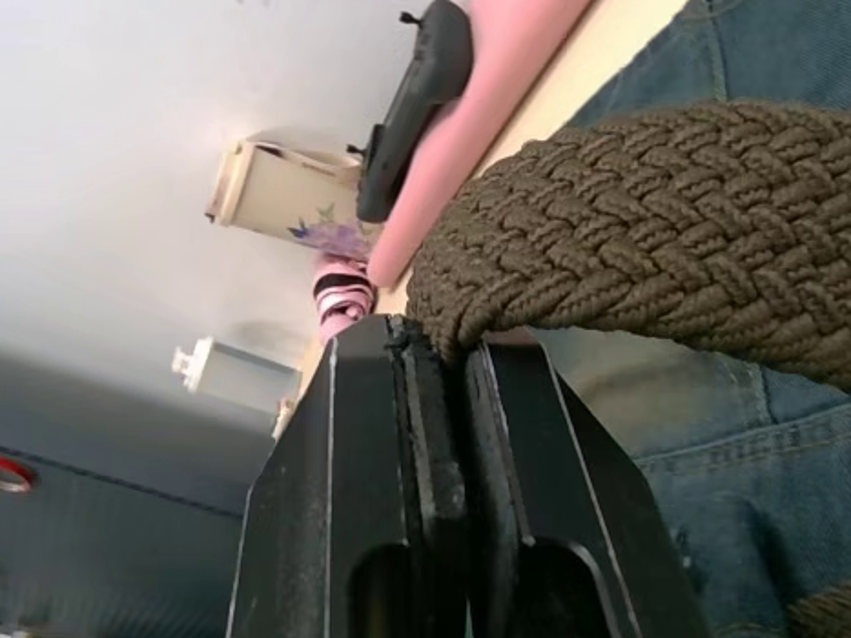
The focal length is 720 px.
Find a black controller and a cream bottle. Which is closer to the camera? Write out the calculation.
Black controller: at (421, 92), depth ≈ 56.3 cm
Cream bottle: at (274, 185), depth ≈ 75.8 cm
Comparison: 56.3 < 75.8
Closer to the camera: black controller
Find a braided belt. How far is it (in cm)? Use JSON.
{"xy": [718, 239], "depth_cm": 6.8}
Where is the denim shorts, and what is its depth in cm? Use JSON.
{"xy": [848, 0], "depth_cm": 23.5}
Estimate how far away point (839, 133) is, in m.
0.07
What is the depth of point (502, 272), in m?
0.07
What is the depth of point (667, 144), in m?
0.07
